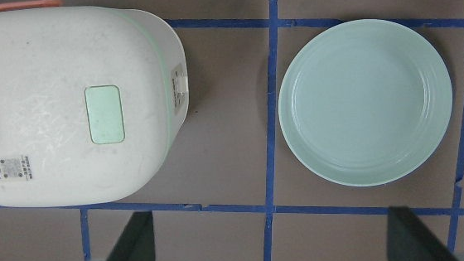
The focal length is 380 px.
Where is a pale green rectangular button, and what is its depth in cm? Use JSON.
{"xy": [103, 106], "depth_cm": 29.1}
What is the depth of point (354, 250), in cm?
51.1
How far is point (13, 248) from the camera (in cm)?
52.8
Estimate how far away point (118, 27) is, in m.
0.291
